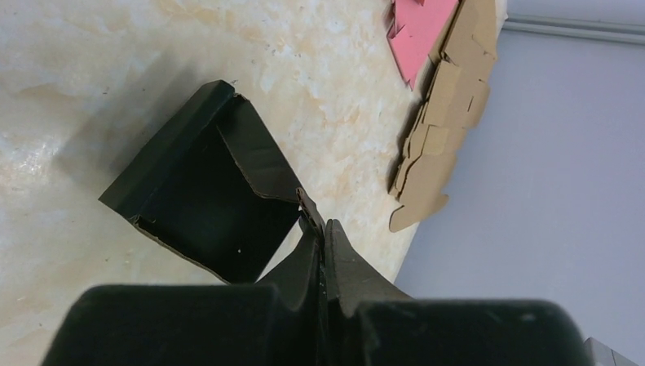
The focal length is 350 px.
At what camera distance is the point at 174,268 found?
0.769 feet

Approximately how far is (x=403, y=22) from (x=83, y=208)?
33.0cm

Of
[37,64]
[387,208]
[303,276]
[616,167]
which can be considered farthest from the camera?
[616,167]

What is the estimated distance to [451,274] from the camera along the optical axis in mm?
729

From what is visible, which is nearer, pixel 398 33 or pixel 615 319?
pixel 398 33

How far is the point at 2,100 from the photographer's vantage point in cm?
13.5

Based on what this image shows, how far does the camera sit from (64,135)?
0.156 metres

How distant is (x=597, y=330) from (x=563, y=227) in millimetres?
181

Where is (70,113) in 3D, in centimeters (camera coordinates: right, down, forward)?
(-11.2, -3.0, 15.5)

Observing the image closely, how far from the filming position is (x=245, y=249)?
0.222m

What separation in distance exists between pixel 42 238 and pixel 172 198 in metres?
0.059

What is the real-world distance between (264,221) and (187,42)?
11.1cm

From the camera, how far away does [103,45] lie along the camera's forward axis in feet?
0.512

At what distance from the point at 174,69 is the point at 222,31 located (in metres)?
0.037

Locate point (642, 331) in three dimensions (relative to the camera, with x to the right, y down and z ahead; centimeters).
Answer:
(52.8, 24.5, 57.5)

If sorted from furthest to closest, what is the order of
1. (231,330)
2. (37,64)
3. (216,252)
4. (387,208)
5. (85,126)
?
1. (387,208)
2. (216,252)
3. (85,126)
4. (37,64)
5. (231,330)

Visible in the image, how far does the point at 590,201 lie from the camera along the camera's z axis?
645 millimetres

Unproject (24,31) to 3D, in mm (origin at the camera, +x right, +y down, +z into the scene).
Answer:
(-114, -58, 133)

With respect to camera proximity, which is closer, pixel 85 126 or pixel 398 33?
pixel 85 126

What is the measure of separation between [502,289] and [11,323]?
73.0 cm

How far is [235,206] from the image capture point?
211mm

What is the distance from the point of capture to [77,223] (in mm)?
173

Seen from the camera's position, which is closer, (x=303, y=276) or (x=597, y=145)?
(x=303, y=276)
